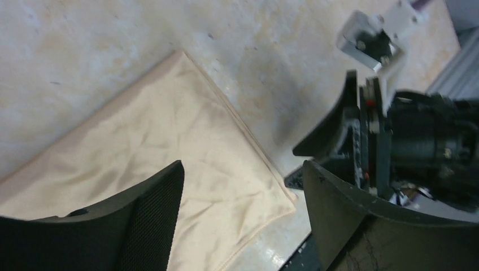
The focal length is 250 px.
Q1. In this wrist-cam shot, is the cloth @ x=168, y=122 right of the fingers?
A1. Nope

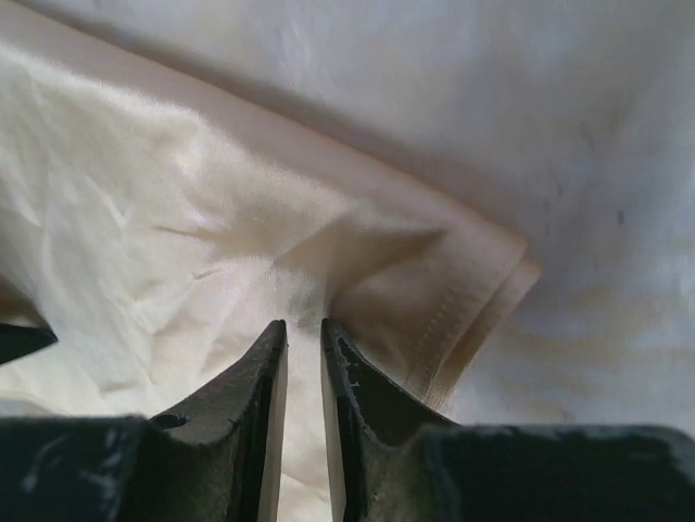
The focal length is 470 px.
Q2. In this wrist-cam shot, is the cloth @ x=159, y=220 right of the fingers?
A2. Nope

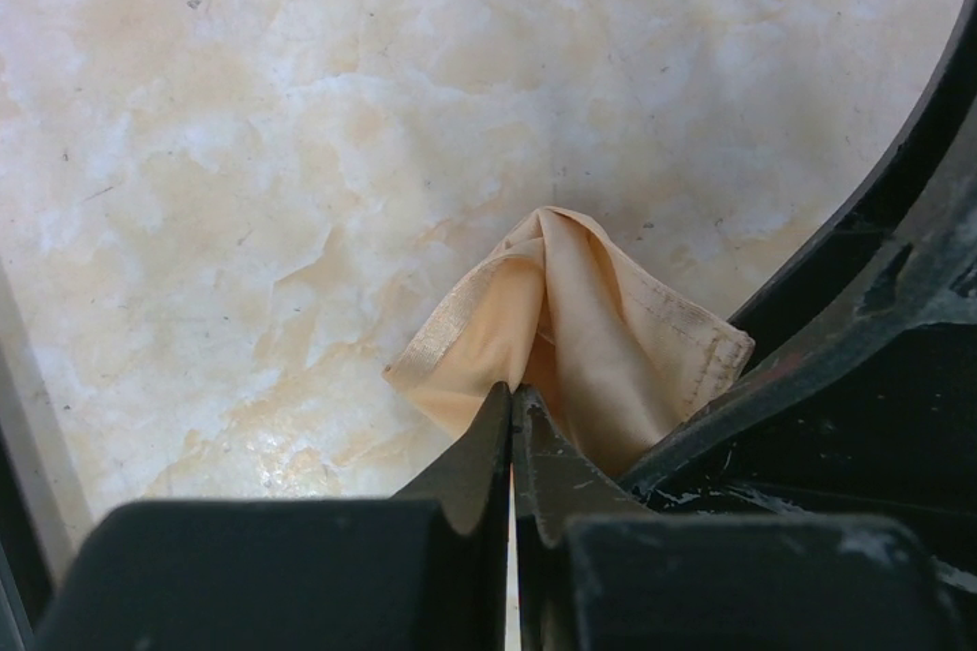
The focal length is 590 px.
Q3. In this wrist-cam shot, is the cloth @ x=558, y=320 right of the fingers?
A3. Yep

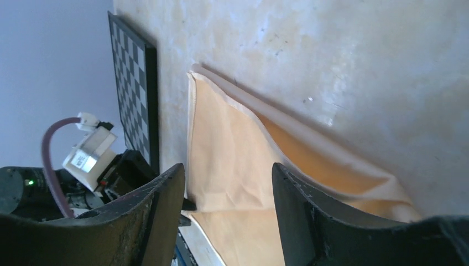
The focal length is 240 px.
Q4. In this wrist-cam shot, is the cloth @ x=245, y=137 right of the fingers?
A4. Yep

